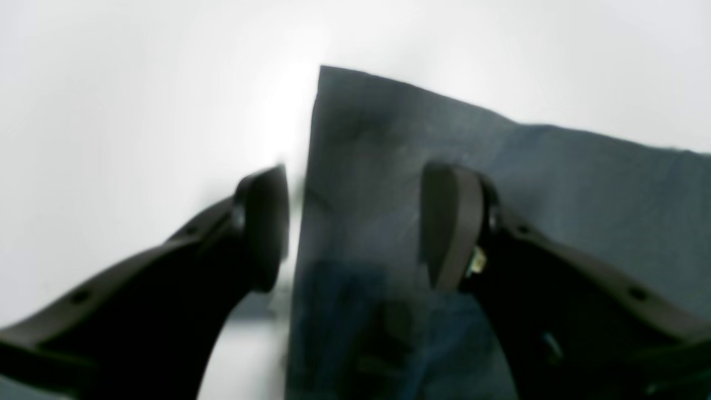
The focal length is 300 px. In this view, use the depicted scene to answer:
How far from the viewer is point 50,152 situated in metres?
0.11

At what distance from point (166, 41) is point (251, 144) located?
44 millimetres

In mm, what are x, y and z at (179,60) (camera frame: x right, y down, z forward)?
(-65, -51, 107)

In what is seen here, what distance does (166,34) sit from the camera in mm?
104

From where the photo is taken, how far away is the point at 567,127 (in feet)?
0.41

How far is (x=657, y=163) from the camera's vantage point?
0.13 metres

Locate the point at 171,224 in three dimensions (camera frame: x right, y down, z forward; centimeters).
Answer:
(-7.9, 0.9, 12.5)

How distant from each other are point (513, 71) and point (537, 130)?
0.086ft

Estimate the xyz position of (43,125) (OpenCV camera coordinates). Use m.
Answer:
(-0.116, -0.028, 0.107)

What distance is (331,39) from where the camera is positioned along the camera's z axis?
11.5 cm

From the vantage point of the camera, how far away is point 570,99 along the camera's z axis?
0.12m

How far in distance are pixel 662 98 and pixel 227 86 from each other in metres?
0.17

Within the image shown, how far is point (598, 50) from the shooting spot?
0.12m

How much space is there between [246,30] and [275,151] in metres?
0.04

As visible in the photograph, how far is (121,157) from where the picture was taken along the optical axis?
0.376 ft

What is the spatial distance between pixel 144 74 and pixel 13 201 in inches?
2.91

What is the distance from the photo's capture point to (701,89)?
118 mm

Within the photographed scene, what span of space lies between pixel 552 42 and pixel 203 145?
0.14 m
